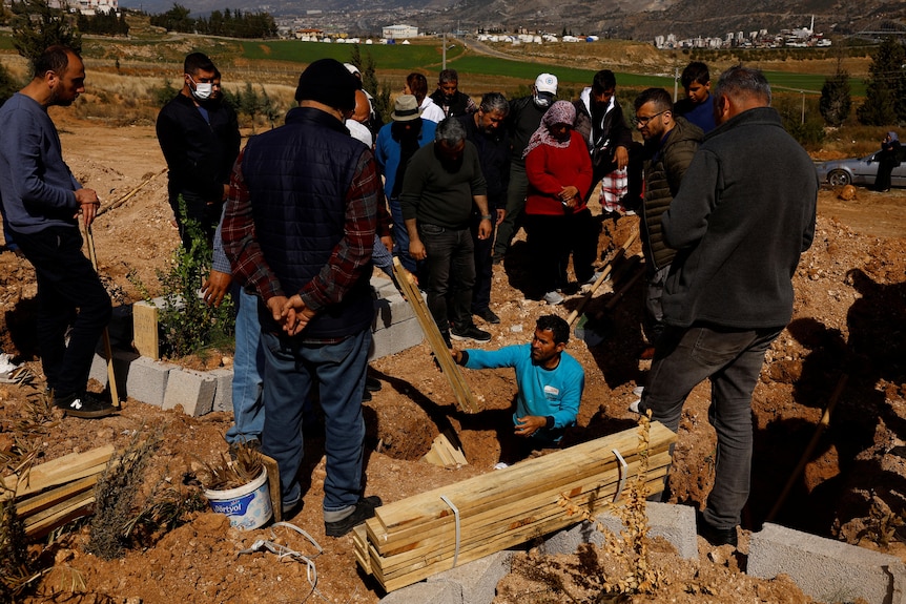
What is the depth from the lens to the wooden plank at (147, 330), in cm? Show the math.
Opposite edges: (144, 301), (146, 357)
True size across the line of sight: about 37.4 cm
Size in pixels = sqrt((146 - 144)^2 + (357 - 301)^2) = 56 px
Focal length: about 690 px
Distance from the camera = focal length * true size / size in pixels = 690 * 37.4 / 56 = 460.8 cm
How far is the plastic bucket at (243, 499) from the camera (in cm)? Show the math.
Opposite edges: (205, 497), (267, 473)
True size across the line of sight: about 30.5 cm
Size in pixels = sqrt((267 - 205)^2 + (497 - 473)^2) = 66 px
Distance from the camera = focal length * true size / size in pixels = 690 * 30.5 / 66 = 318.9 cm
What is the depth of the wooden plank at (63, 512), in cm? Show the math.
Opposite edges: (25, 530), (94, 499)
True size across the line of sight: about 32.7 cm
Size in pixels = sqrt((94 - 25)^2 + (530 - 499)^2) = 76 px
Distance from the camera = focal length * true size / size in pixels = 690 * 32.7 / 76 = 296.9 cm
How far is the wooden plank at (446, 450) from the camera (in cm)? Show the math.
Opposite edges: (436, 436), (467, 464)
True size across the line of sight: about 32.0 cm
Size in pixels = sqrt((467 - 436)^2 + (464 - 436)^2) = 42 px
Distance from the camera = focal length * true size / size in pixels = 690 * 32.0 / 42 = 525.7 cm
